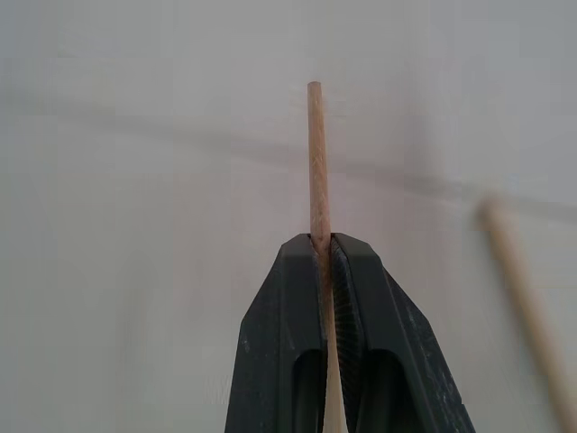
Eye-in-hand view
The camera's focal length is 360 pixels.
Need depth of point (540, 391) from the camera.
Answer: 12.3 cm.
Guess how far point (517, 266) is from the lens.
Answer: 13.7 cm.
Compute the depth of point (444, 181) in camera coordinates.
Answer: 14.7 cm.
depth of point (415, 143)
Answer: 15.1 cm.
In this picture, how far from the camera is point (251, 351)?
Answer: 6.1 cm.
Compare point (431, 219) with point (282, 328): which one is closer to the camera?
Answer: Point (282, 328).
